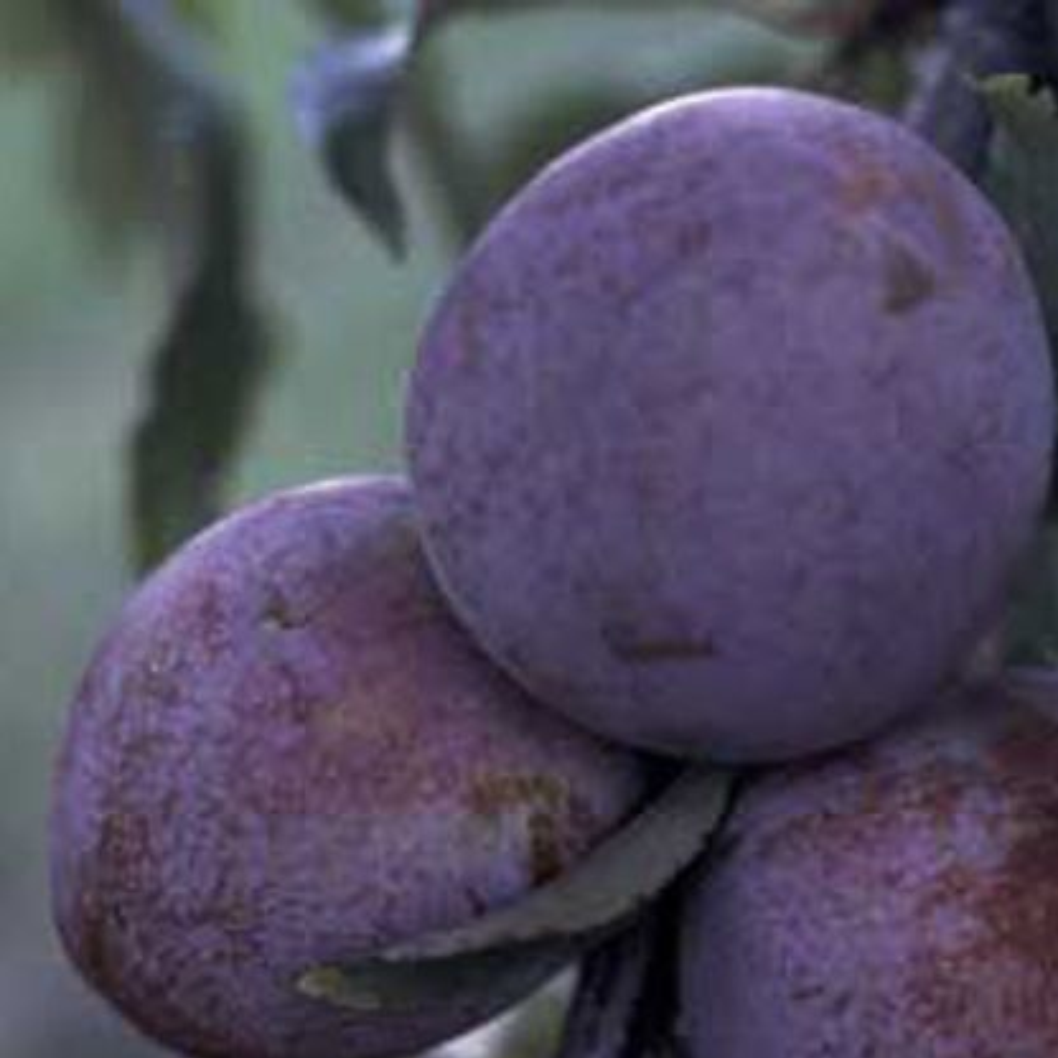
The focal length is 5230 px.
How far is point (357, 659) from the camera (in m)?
0.429
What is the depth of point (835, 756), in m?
0.431
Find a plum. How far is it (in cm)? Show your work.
Position in the image: (733, 425)
Edge pixels: (601, 731), (871, 115)
Apparent size = √((871 − 601)² + (731 − 115)²) = 673 px
Physical size ≈ 5.3 cm
Distance = focal length × physical size / apparent size = 5230 × 5.3 / 673 = 41.2 cm
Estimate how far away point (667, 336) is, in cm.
40.8
